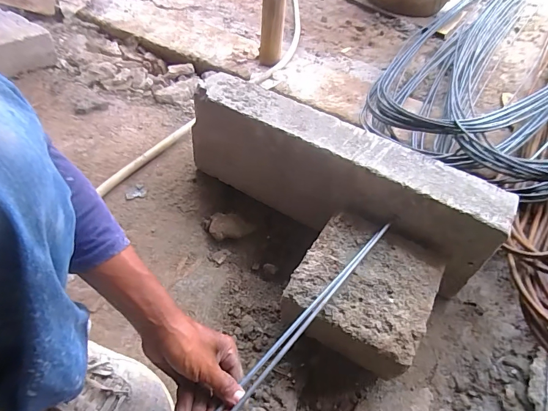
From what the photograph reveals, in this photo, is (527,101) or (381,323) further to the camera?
(527,101)

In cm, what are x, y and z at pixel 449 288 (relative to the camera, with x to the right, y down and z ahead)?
(30.9, 14.7, 63.5)

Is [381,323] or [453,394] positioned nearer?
[381,323]

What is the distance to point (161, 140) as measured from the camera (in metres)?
0.873

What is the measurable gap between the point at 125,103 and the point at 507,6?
1.888 m

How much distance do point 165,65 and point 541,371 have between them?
3.910 feet

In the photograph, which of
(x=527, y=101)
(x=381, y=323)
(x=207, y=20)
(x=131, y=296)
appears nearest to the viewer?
(x=131, y=296)

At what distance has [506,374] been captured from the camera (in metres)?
0.577

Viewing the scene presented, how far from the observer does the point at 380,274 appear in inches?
21.81

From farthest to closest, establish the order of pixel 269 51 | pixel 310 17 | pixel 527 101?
pixel 310 17, pixel 269 51, pixel 527 101

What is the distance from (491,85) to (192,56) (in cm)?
101.3

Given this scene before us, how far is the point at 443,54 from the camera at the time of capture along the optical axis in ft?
4.382

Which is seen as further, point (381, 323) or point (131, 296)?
point (381, 323)

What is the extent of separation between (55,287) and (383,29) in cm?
159.3

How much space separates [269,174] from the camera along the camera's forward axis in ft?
2.376

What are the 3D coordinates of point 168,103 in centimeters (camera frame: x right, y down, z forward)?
(-29.7, -28.7, 101.6)

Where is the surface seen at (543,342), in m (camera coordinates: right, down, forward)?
(0.391, 0.199, 0.524)

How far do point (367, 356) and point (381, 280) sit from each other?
11.2 centimetres

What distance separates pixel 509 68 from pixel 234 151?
1.246m

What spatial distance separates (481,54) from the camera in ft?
4.537

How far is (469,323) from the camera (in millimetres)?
641

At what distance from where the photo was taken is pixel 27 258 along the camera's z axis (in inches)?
8.06

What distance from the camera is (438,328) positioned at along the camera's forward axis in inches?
24.42
